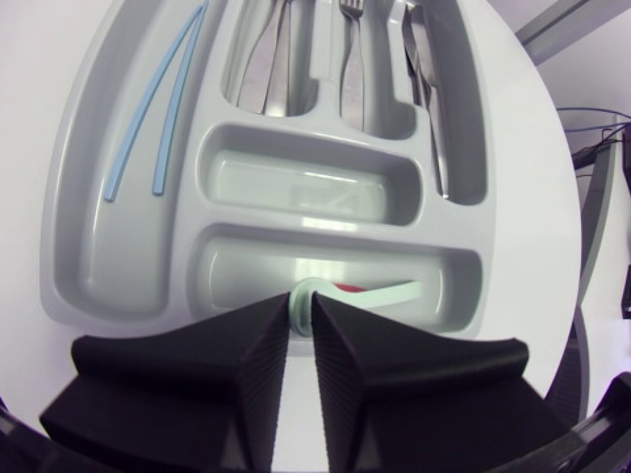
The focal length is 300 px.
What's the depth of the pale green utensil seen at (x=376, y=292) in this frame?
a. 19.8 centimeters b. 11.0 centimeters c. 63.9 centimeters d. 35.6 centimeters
a
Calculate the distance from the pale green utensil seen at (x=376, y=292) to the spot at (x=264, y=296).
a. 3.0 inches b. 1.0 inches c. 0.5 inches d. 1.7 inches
a
